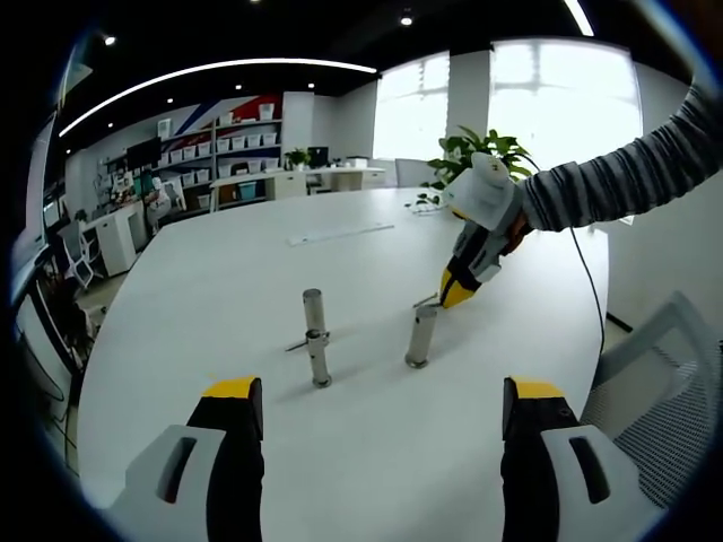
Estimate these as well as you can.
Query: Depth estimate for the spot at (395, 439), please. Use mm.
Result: 160mm.
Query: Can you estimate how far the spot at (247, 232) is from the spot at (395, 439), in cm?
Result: 62.1cm.
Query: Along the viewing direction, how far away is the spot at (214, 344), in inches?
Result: 9.0in.
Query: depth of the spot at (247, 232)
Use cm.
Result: 58.6cm.
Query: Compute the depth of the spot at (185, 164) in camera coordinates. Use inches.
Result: 129.0in.
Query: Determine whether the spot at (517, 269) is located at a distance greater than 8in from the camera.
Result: Yes.
